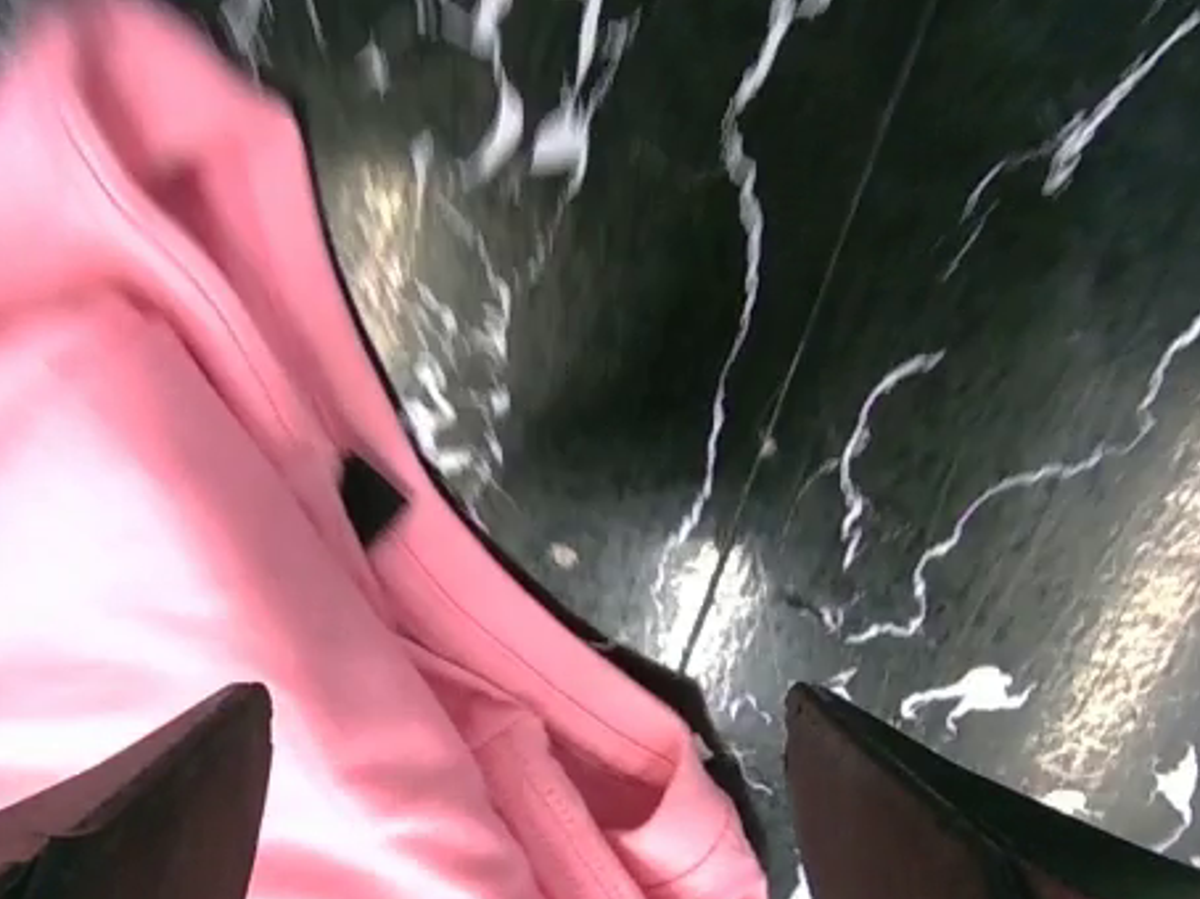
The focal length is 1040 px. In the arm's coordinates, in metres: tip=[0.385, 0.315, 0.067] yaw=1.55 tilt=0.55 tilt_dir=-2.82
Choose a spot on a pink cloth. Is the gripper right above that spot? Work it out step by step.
Pink cloth: at (22, 511)
Where the gripper would land: (583, 573)
Offset right in the picture ≈ -0.099 m
Offset up in the picture ≈ 0.016 m
Picture right, in the arm's axes = (cos(yaw), sin(yaw)) = (cos(1.55), sin(1.55)) = (0.021, 1.000)
Picture up, in the arm's axes = (-sin(yaw), cos(yaw)) = (-1.000, 0.021)
Move = offset right × picture right + offset up × picture up = -0.099 × (0.021, 1.000) + 0.016 × (-1.000, 0.021) = (-0.018, -0.099) m
Goal = tip + move = (0.385, 0.315) + (-0.018, -0.099) = (0.367, 0.216) m
Length of the move = √((-0.018)² + (-0.099)²) = 0.101 m
Lined up (within 0.02 m)? 0.101 ≥ 0.02, so no
